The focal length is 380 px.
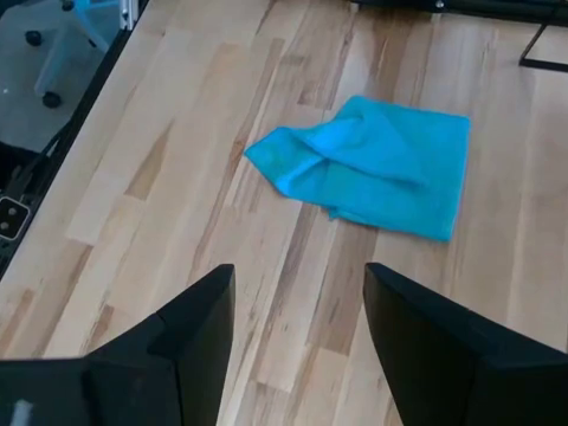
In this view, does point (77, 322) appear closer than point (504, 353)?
No

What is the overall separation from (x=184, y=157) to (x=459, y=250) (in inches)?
12.95

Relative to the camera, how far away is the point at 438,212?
403 millimetres

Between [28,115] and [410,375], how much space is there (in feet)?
6.140

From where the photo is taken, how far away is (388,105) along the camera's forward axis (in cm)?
45.2

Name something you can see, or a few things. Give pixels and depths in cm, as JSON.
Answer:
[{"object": "teal cloth", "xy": [367, 160], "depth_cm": 42.3}]

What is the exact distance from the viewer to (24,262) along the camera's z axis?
44.0 cm

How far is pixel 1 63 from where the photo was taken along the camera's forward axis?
1648 mm

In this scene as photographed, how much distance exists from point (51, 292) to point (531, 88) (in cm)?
60.7

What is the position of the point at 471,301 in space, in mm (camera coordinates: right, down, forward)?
(184, 87, 383)

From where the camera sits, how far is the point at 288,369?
37.6 centimetres

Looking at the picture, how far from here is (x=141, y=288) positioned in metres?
0.417

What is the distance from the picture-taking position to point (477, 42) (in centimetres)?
49.0

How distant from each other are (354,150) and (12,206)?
1.301 feet

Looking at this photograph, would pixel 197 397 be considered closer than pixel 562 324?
Yes

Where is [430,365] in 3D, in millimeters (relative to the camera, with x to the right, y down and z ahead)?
(27, 28, 72)

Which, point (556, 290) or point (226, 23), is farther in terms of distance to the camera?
point (226, 23)

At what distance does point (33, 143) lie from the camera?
4.869ft
